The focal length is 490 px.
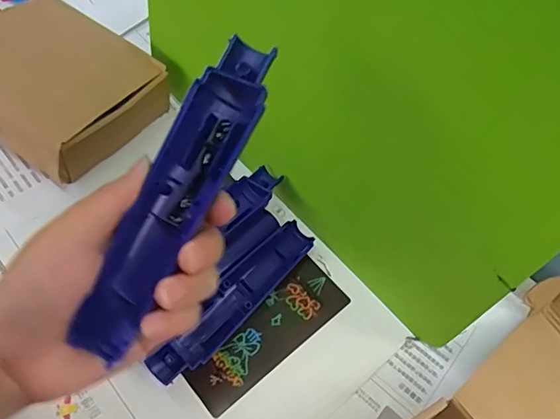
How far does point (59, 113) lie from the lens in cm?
50.7

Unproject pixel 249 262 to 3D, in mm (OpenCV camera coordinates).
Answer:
(-25, 45, 409)

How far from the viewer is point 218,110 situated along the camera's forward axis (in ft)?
0.828

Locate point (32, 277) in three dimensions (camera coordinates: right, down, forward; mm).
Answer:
(-110, 30, 218)

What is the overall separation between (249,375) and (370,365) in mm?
97

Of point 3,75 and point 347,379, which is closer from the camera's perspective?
point 347,379

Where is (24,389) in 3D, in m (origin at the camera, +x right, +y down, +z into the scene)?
(-0.122, 0.086, 0.233)

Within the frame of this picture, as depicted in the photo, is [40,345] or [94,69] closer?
[40,345]

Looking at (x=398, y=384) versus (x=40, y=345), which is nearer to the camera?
(x=40, y=345)

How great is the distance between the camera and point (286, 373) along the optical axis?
382 mm

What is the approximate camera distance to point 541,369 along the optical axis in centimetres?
38.6

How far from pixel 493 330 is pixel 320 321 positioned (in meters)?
0.147

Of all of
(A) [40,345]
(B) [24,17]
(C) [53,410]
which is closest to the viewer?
(A) [40,345]

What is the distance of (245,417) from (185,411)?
0.044 m

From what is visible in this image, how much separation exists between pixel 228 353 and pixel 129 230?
183 millimetres

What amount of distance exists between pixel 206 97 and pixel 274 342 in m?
0.222

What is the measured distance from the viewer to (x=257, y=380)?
1.236ft

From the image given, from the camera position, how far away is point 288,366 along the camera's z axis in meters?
0.384

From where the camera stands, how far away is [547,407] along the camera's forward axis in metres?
0.374

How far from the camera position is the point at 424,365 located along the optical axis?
0.395 metres

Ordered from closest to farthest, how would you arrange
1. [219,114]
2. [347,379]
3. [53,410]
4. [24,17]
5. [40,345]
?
[40,345]
[219,114]
[53,410]
[347,379]
[24,17]

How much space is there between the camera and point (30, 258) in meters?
0.217
